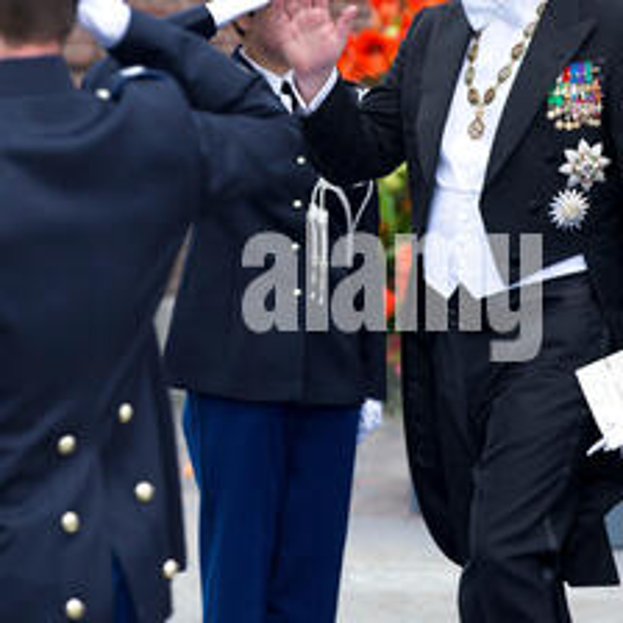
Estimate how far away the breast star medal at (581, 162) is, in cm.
992.2
